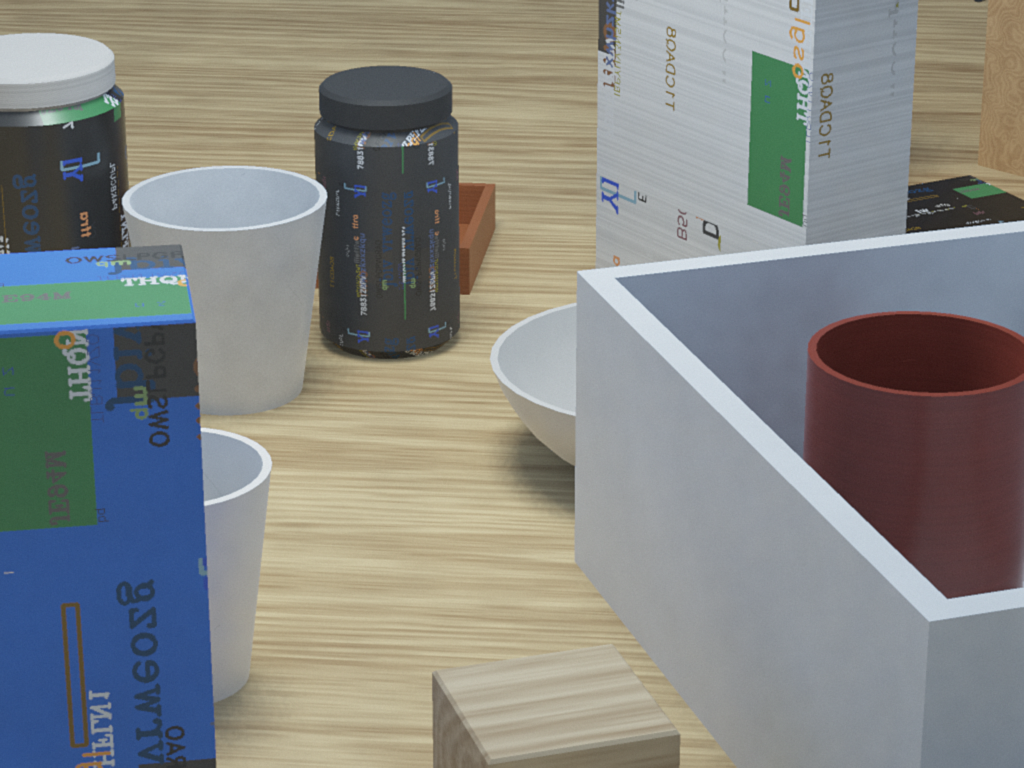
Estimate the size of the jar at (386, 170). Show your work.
True size ≈ 13.4 cm
Edges: (385, 65), (388, 358)
Size in pixels = sqrt((388 - 385)^2 + (358 - 65)^2) = 293 px
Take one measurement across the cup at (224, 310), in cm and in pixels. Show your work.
True size ≈ 11.6 cm
Edges: (224, 166), (224, 414)
Size in pixels = 414 - 166 = 248 px
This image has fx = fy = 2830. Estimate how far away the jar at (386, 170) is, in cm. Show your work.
Depth = focal length * true size / size in pixels = 2830 * 13.4 / 293 = 129.4 cm
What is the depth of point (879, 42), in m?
1.24
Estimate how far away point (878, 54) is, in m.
1.24
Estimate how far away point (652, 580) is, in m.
1.01
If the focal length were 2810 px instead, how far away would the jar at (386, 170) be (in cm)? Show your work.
Depth = focal length * true size / size in pixels = 2810 * 13.4 / 293 = 128.5 cm
